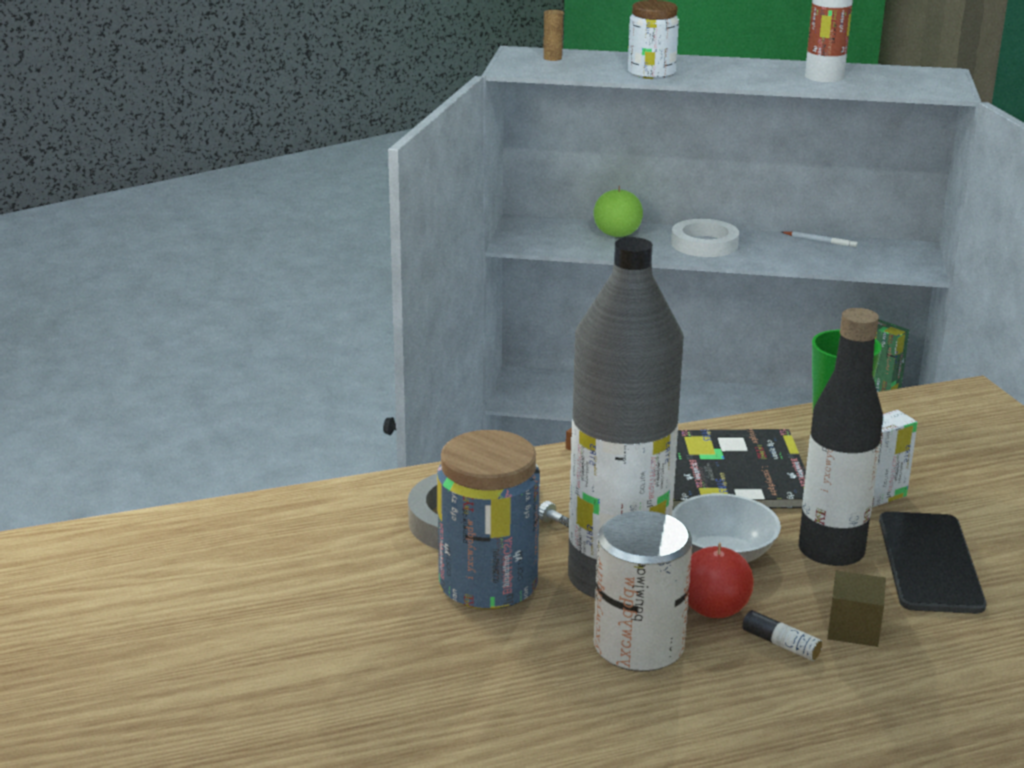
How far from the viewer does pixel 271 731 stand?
1165mm

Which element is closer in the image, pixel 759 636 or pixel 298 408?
pixel 759 636

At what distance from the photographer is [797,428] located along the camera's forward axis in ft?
5.235

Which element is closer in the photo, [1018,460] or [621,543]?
[621,543]

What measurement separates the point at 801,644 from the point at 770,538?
149mm

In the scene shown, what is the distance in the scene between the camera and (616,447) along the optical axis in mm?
1249

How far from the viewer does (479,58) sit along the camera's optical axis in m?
5.077

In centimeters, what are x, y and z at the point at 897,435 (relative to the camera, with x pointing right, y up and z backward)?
(35.8, -4.8, -143.3)

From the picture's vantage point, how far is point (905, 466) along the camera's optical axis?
1457mm

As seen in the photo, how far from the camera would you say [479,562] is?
1278 millimetres

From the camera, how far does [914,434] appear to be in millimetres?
1445

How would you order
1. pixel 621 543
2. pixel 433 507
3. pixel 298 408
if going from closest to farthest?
1. pixel 621 543
2. pixel 433 507
3. pixel 298 408

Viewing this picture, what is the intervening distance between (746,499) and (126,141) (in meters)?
3.407

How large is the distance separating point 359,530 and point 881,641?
473mm

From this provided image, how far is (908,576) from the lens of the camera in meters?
1.342

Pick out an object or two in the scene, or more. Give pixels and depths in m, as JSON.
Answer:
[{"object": "bottle", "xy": [622, 406], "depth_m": 1.232}]

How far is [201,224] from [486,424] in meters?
1.833

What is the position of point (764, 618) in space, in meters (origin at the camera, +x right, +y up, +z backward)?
(0.208, -0.193, -1.268)
